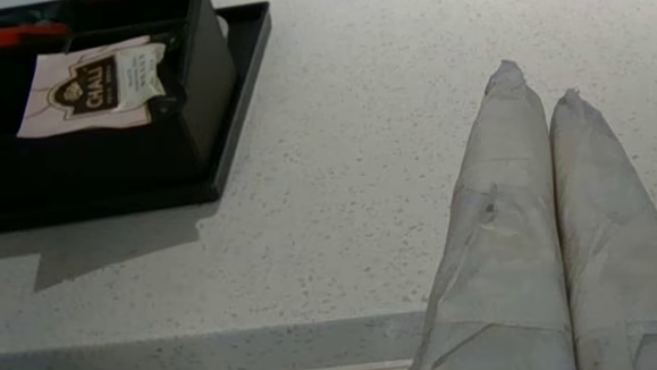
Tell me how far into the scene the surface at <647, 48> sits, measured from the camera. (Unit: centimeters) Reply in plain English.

The depth is 49.5 cm.

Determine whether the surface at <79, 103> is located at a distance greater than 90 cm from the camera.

no

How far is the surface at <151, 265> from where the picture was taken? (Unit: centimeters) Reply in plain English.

The depth is 44.2 cm.

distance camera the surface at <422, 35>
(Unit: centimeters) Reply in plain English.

The depth is 57.3 cm.

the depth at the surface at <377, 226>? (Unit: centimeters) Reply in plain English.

Around 42.1 cm.

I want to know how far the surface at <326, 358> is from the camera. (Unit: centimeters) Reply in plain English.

That's 39.7 cm.

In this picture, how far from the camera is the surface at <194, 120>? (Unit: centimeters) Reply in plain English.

Close to 45.8 cm.

